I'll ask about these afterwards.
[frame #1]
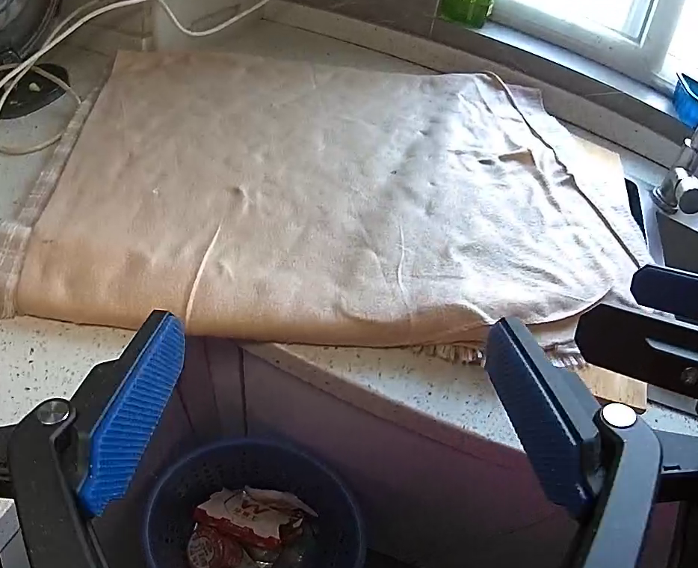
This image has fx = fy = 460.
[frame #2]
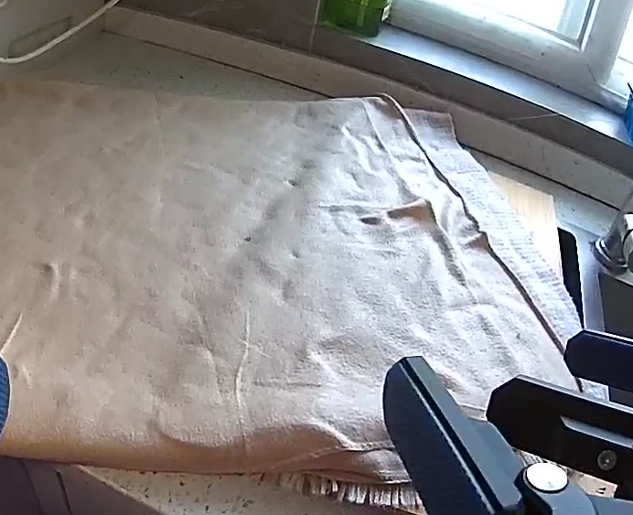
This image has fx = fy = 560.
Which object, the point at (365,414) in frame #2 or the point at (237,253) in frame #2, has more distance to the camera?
The point at (237,253) in frame #2.
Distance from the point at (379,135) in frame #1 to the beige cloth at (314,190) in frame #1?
Approximately 13.2 centimeters.
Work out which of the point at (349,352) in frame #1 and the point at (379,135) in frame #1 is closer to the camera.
The point at (349,352) in frame #1.
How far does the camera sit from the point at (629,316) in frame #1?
Approximately 11.2 centimeters.
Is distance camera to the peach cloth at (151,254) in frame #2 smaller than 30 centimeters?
No.
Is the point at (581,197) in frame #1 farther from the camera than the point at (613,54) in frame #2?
No.
